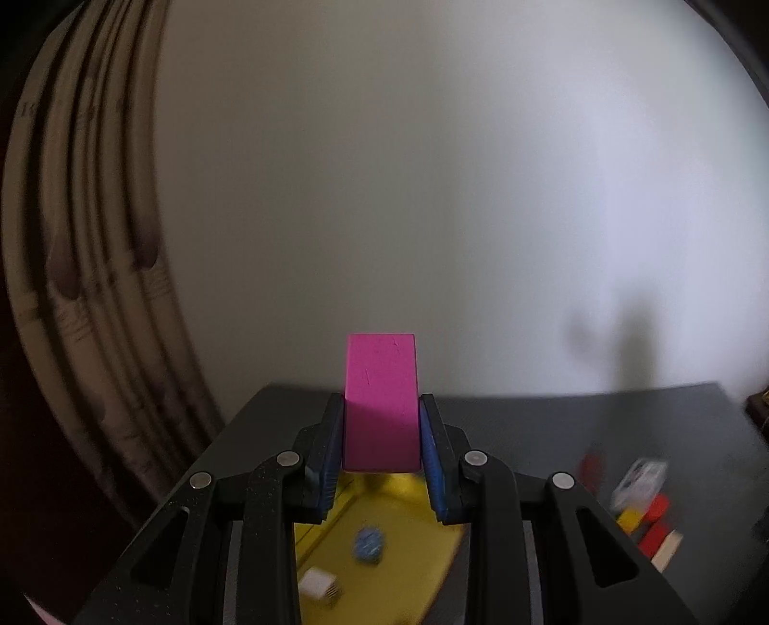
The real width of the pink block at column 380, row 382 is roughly 2.8cm.
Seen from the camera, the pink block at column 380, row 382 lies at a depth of 12.2cm.
